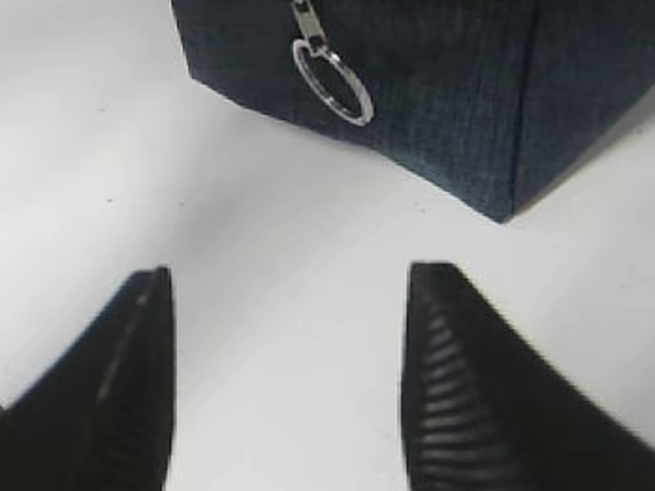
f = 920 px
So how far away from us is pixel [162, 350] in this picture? Pixel [162, 350] sits about 10.9 centimeters away.
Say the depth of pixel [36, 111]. I'd say 36.5 centimeters.
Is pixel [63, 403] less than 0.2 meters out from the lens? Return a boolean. true
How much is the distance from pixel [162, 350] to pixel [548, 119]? Estimated: 17.4 centimeters.
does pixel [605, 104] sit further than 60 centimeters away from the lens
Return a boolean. false
